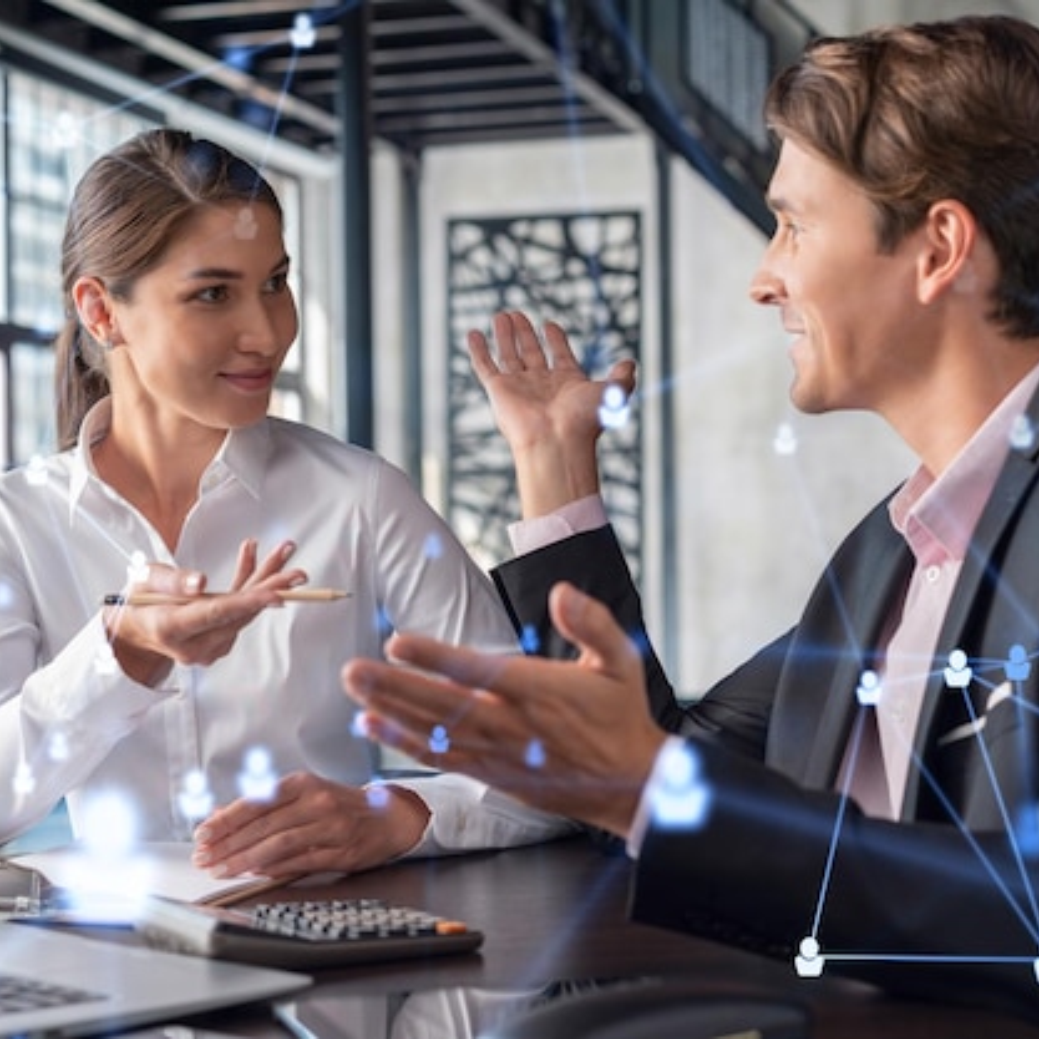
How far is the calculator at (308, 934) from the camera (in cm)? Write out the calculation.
Edge pixels: (141, 934), (482, 934)
Real size ≈ 22.1 cm
Apparent size = 482 − 141 = 341 px
Focal length ≈ 1940 px
Depth = focal length × real size ÷ apparent size = 1940 × 22.1 ÷ 341 = 125.7 cm
